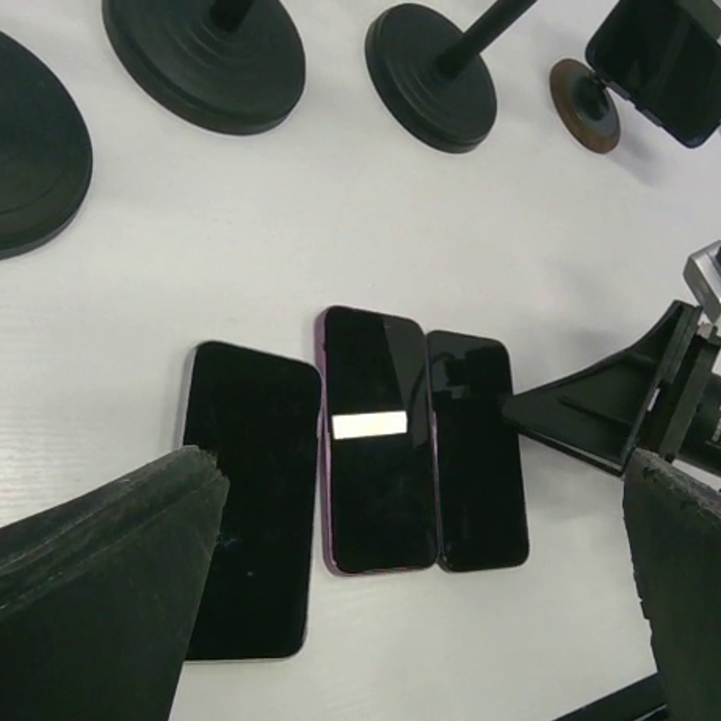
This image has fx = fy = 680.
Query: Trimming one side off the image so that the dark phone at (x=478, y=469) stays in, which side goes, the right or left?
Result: left
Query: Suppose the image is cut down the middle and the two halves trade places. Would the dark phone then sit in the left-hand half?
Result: yes
